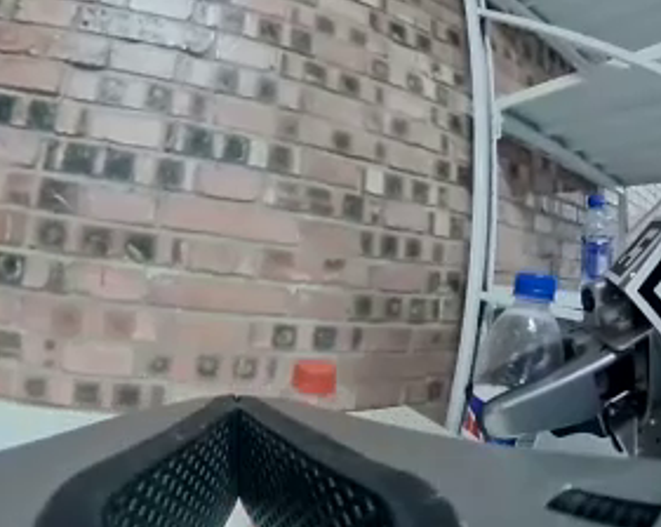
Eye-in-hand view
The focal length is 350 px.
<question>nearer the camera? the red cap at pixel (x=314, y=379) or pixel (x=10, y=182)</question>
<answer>It looks like the red cap at pixel (x=314, y=379) is nearer.</answer>
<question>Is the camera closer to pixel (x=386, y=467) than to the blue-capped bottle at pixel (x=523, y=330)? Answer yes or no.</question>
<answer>yes</answer>
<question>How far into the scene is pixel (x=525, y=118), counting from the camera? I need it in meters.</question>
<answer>It's roughly 0.84 meters from the lens.</answer>
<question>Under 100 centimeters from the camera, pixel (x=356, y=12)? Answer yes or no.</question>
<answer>yes</answer>
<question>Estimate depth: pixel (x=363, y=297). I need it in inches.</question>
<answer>Close to 27 inches.</answer>
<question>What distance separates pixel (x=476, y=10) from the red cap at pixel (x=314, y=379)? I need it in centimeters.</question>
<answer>Best guess: 96 centimeters.</answer>
